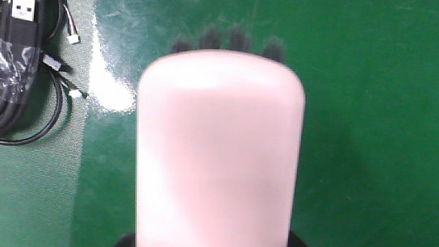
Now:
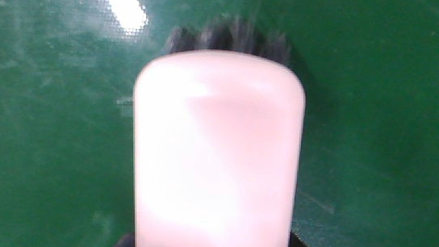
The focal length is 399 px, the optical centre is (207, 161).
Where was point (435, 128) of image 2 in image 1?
[347, 45]
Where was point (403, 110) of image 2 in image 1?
[329, 36]
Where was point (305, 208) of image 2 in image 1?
hidden
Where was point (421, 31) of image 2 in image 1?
out of view
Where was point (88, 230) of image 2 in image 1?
hidden
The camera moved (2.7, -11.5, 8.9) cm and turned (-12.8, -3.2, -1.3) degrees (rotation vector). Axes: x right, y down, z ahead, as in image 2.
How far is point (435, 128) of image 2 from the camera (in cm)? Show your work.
Same point in image 1: (347, 45)
Lens distortion: small
Without the rotation = (347, 45) rotated by (12.8, 3.2, 1.3) degrees = (392, -60)
Disparity in y = -60 - 128 = -188 px
Pixels from centre = -60 - 161 = -221 px
Depth = (focal length * move down - pixels from centre * move ahead) / disparity = (399 * (-11.5) - (-221) * 8.9) / (-188) = (-4588.5 - (-1966.9)) / (-188) = -2621.6 / (-188) = 13.9 cm
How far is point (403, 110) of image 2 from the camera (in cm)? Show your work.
Same point in image 1: (329, 36)
Lens distortion: small
Without the rotation = (329, 36) rotated by (12.8, 3.2, 1.3) degrees = (372, -72)
Disparity in y = -72 - 110 = -182 px
Pixels from centre = -72 - 161 = -233 px
Depth = (focal length * move down - pixels from centre * move ahead) / disparity = (399 * (-11.5) - (-233) * 8.9) / (-182) = (-4588.5 - (-2073.7)) / (-182) = -2514.8 / (-182) = 13.8 cm
